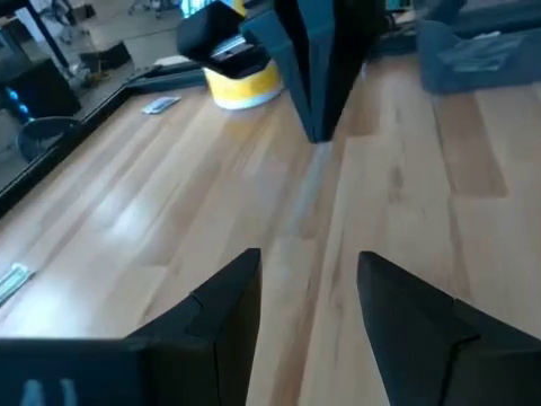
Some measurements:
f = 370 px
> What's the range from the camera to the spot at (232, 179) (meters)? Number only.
0.385
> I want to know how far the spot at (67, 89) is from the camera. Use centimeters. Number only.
331.1
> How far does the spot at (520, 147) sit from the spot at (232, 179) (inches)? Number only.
10.5
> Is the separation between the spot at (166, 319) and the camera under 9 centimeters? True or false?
true
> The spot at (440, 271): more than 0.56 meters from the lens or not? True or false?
false
